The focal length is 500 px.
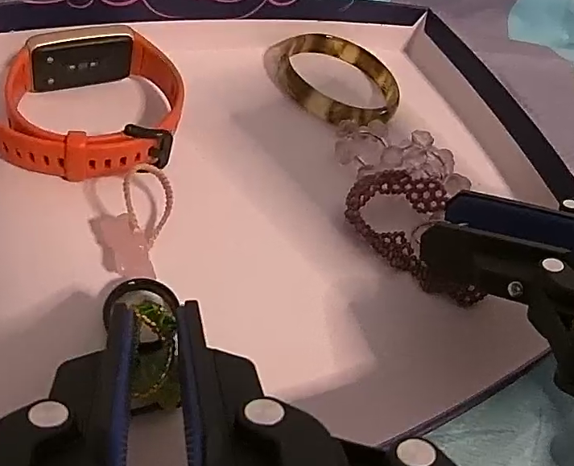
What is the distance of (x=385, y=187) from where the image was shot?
0.190m

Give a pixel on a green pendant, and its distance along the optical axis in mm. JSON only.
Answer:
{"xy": [150, 353], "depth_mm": 126}

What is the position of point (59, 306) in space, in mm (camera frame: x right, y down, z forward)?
(-63, 22, 129)

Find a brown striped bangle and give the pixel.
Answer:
[311,104]

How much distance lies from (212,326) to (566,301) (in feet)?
0.338

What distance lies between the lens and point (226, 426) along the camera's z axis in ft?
0.270

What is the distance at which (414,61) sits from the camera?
0.276 meters

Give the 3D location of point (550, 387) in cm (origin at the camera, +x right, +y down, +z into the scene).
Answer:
(11.1, 6.2, 17.4)

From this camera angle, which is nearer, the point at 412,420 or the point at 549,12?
the point at 412,420

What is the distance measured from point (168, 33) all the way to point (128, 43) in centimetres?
3.3

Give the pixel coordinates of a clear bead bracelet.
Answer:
(391,156)

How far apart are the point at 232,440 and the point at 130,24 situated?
0.576 ft

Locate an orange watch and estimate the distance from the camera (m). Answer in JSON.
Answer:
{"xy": [69, 156], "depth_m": 0.143}

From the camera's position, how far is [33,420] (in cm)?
7.2

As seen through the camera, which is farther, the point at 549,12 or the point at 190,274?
the point at 549,12

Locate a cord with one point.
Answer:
(130, 237)

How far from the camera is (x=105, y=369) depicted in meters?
0.092

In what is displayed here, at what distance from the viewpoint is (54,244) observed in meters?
0.138

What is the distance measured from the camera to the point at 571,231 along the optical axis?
15.2cm

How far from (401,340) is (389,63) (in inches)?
6.38

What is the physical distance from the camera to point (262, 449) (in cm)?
7.8
